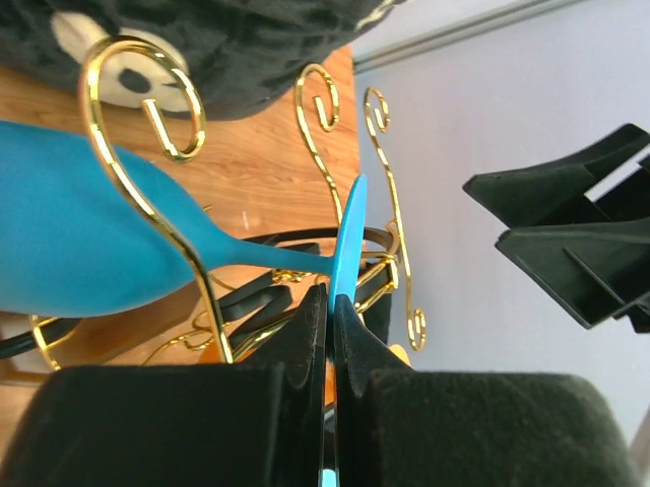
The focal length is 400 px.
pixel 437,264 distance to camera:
34.0 in
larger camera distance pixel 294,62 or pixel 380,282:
Pixel 294,62
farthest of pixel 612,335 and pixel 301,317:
Pixel 612,335
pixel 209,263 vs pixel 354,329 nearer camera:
Pixel 354,329
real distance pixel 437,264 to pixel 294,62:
24.4 in
